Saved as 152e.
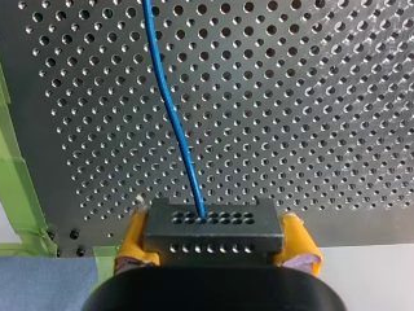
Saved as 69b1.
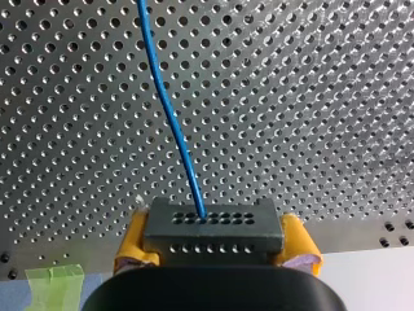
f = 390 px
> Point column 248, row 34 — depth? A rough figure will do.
15 inches
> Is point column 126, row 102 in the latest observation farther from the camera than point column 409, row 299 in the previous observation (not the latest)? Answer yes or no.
No
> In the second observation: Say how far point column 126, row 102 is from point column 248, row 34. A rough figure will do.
5 inches
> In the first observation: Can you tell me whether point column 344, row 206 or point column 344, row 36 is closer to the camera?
Point column 344, row 36
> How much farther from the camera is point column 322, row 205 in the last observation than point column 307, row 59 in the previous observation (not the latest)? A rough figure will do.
5 inches
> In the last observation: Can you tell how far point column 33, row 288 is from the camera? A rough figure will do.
20 inches
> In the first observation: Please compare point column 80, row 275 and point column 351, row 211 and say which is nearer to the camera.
Point column 351, row 211
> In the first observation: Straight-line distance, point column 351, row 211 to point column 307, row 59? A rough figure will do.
8 inches
